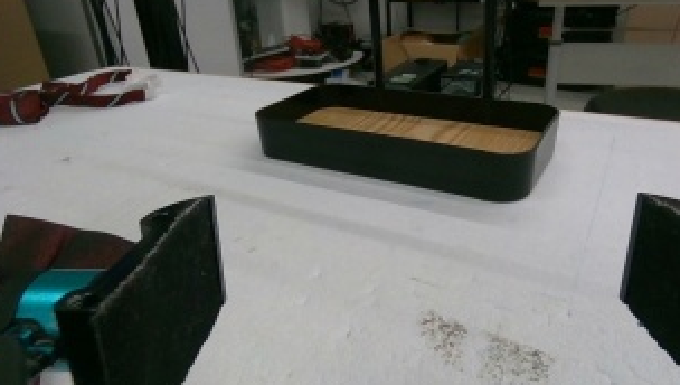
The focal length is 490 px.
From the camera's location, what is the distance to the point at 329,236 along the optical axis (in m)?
0.253

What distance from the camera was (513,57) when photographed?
8.375 ft

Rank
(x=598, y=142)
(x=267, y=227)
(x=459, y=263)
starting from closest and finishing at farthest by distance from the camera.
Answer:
(x=459, y=263), (x=267, y=227), (x=598, y=142)

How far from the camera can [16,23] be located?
1.743m

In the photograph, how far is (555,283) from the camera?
0.661ft

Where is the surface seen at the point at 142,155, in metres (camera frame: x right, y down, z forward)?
(-0.150, -0.028, 0.382)

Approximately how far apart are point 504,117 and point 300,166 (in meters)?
0.150

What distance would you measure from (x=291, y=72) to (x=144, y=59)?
129.4 centimetres

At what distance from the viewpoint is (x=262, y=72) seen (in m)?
2.798

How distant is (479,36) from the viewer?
8.248 feet

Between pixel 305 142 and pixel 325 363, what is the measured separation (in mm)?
181

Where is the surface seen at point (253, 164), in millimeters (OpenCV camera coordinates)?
(-60, -20, 348)

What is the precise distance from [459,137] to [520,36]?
245.2 cm

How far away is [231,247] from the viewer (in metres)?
0.252

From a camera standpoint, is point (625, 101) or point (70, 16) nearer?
point (625, 101)

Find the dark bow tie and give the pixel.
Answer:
(32, 245)

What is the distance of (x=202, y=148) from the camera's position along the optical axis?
38.5 cm

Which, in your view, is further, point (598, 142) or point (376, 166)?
point (598, 142)
